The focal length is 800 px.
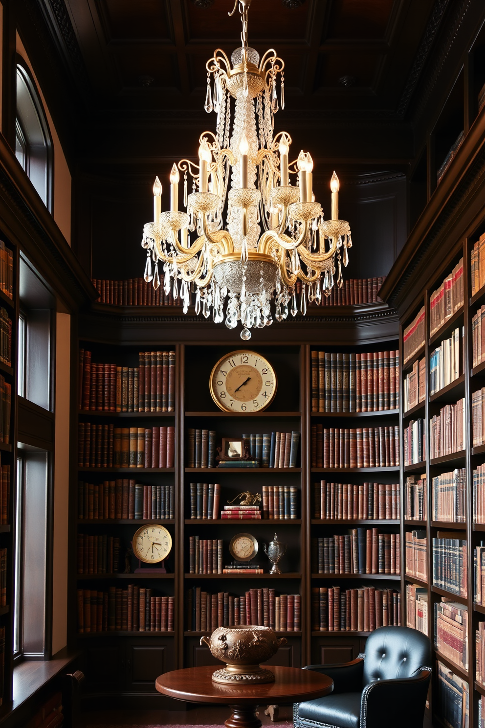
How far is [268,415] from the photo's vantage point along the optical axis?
657 cm

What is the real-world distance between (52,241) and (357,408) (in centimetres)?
293

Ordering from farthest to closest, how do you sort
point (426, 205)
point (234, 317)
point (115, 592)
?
point (115, 592) > point (426, 205) > point (234, 317)

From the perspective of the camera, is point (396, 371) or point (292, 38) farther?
point (396, 371)

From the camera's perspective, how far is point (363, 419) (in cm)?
691

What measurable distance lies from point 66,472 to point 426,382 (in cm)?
277

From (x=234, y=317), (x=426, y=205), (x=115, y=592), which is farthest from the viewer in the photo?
(x=115, y=592)

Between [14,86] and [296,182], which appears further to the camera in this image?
[296,182]

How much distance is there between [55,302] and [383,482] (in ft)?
10.2

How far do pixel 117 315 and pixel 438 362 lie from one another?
280cm

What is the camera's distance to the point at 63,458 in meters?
6.02

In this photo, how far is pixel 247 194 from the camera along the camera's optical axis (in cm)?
344

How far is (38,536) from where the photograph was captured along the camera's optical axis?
5.53 metres

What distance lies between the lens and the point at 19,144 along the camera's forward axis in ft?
17.3

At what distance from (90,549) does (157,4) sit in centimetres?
401

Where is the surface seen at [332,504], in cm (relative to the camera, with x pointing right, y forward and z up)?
(73, 650, -114)

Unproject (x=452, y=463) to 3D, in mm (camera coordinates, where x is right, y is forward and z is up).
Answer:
(1294, 4934, -610)

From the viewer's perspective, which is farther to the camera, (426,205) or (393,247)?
(393,247)

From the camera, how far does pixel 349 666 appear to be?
5195 millimetres

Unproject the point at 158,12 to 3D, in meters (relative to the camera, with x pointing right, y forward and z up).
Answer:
(-0.54, 5.14, 2.26)

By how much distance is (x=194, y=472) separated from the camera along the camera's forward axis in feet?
21.6

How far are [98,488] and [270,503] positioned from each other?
1401mm

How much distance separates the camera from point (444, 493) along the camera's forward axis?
187 inches
